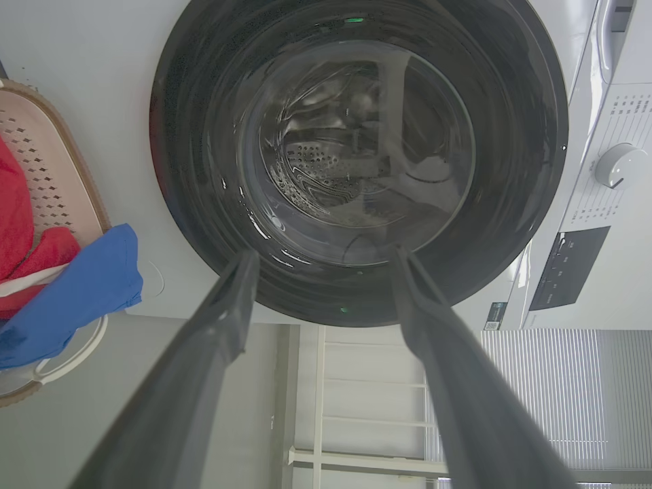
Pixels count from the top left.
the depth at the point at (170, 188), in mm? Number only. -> 437
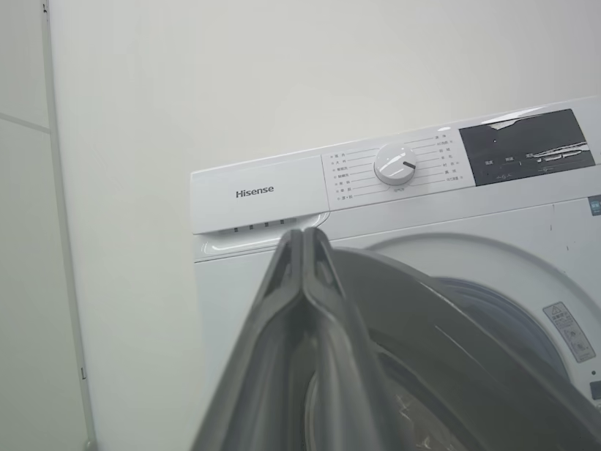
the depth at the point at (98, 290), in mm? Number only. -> 1201
